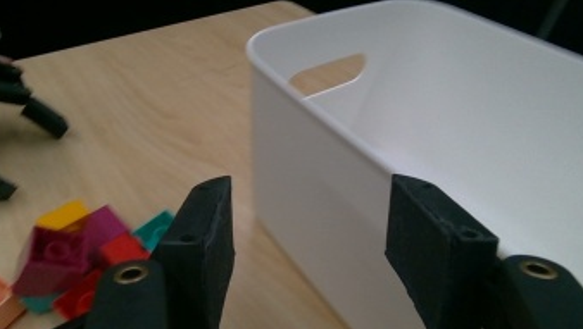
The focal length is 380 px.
1. From the camera, how far is the point at (437, 297)? Use centimetres. Return JSON.
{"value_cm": 7.6}
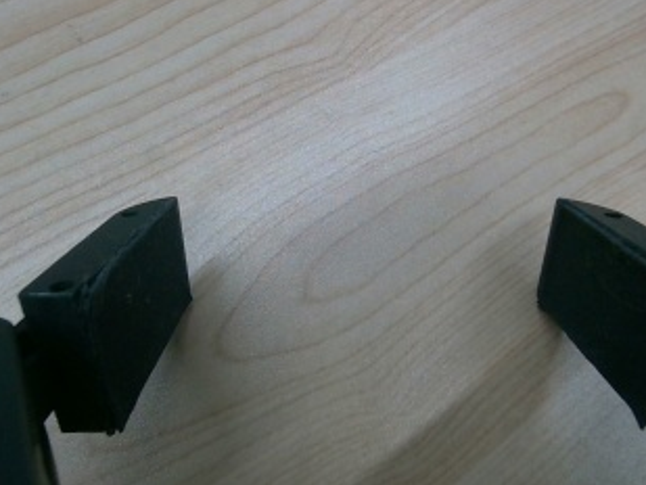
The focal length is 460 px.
2. From the camera, how far is the point at (596, 82)? Use centimetres. Return JSON.
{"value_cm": 12.4}
